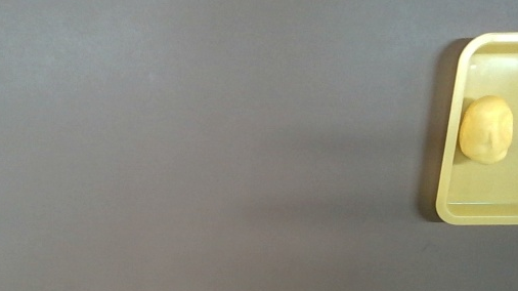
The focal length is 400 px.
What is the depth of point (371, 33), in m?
0.536
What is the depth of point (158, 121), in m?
0.580
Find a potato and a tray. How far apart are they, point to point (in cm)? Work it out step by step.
Potato: at (486, 129), depth: about 53.2 cm
Tray: at (447, 197), depth: about 58.1 cm
Offset in the image plane: about 9.4 cm
Depth offset = 58.1 - 53.2 = 4.9 cm
Total distance = sqrt(offset in the image plane^2 + depth offset^2) = sqrt(9.4^2 + 4.9^2) = 10.6 cm
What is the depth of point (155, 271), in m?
0.646
